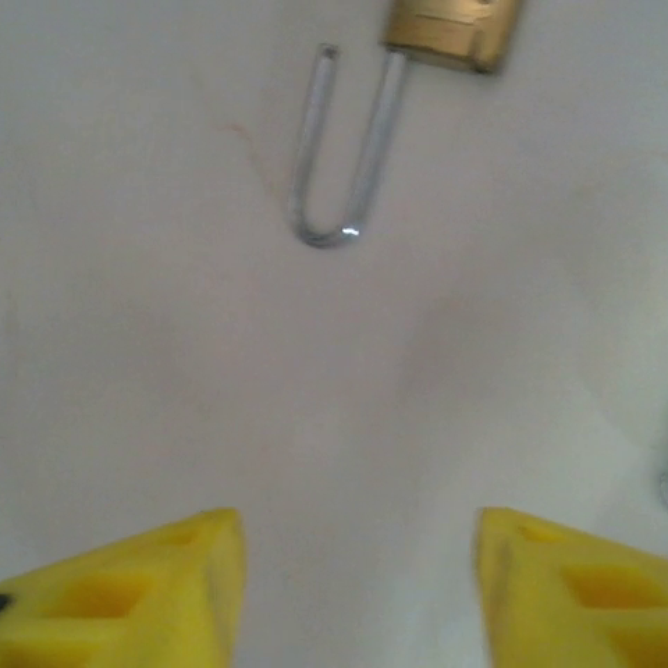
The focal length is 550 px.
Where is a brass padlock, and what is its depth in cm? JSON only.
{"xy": [447, 34], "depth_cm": 12.5}
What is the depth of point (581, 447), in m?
0.14
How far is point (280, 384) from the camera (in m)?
0.17
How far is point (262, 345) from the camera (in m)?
0.17
